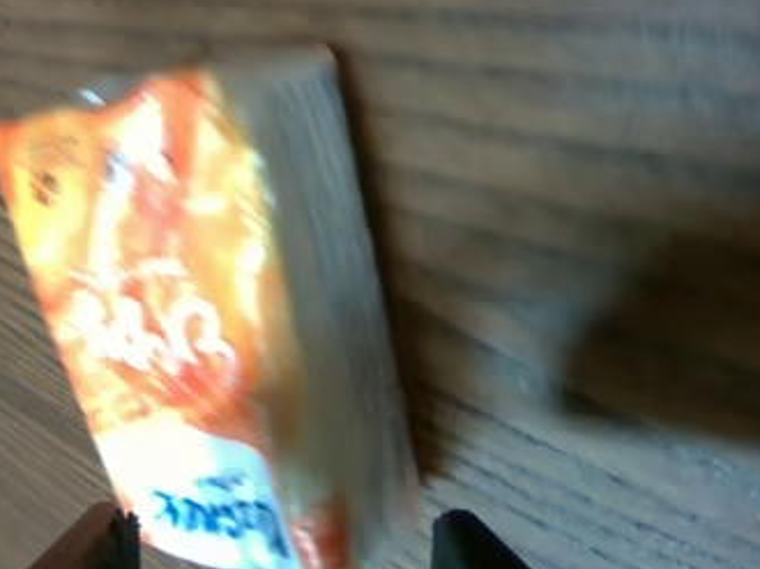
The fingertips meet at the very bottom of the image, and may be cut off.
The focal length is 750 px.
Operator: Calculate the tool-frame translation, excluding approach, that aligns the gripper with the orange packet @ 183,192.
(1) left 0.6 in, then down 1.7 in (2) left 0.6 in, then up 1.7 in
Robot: 2
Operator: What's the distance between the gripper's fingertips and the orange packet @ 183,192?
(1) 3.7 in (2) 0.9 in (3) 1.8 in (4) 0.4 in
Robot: 3
